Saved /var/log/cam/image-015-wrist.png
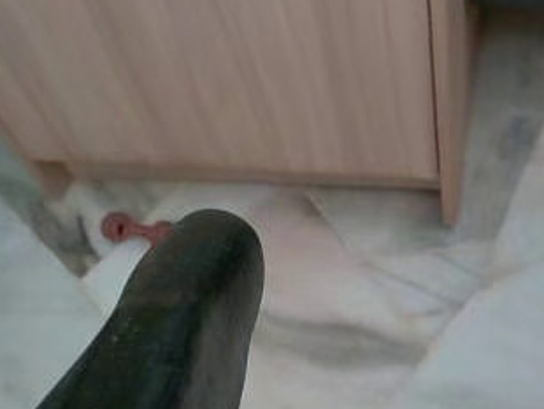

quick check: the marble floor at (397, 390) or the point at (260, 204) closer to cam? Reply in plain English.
It looks like the marble floor at (397, 390) is nearer.
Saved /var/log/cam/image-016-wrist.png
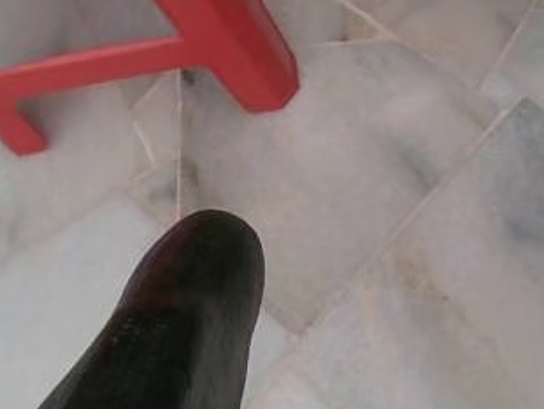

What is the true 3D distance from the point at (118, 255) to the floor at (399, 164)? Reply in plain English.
31 centimetres or so.
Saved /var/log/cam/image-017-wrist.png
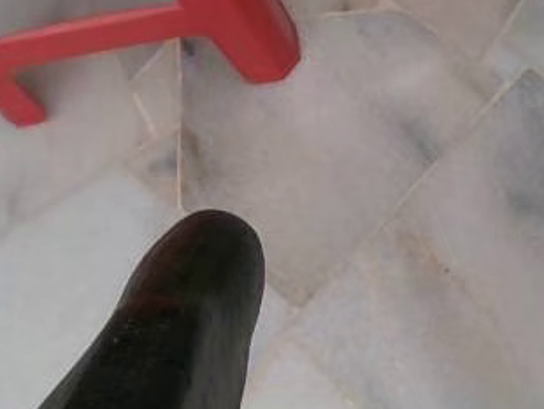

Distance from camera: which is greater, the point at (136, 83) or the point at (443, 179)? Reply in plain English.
Probably the point at (136, 83).
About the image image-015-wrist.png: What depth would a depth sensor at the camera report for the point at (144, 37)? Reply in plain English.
It's 76 centimetres away.
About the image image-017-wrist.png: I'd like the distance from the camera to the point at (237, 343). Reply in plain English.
The depth is 9 centimetres.
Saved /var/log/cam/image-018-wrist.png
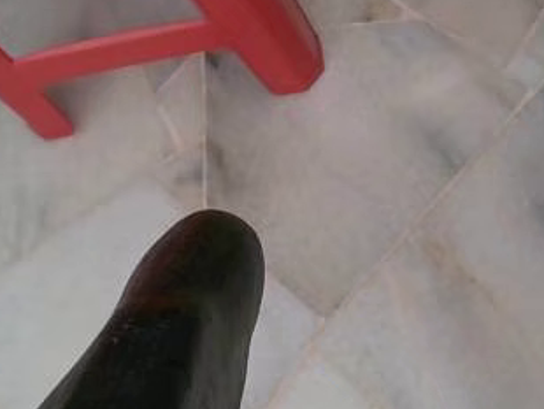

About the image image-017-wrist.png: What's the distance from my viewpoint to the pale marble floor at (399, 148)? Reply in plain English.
About 71 centimetres from the camera.
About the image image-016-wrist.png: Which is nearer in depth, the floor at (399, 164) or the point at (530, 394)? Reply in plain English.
Going with the point at (530, 394).
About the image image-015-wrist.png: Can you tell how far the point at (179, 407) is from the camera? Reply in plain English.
7 centimetres, roughly.
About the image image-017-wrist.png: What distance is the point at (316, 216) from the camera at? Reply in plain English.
Roughly 71 centimetres.
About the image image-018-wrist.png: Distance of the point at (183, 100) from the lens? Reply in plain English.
Roughly 81 centimetres.
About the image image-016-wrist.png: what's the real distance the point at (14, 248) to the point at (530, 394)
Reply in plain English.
Around 55 centimetres.
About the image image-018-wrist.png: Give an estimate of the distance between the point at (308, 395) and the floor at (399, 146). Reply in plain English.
Estimated: 26 centimetres.
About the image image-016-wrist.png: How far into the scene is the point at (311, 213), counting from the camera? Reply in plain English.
The depth is 73 centimetres.
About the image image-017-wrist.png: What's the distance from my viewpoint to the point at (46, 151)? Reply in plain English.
The camera is 82 centimetres from the point at (46, 151).
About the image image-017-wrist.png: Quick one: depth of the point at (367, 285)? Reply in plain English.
Maybe 67 centimetres.
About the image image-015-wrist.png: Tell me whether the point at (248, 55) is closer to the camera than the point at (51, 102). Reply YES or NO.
YES
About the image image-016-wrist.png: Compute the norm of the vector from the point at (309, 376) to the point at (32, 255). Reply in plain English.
Approximately 33 centimetres.
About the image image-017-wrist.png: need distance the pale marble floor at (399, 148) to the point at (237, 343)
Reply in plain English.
Roughly 63 centimetres.
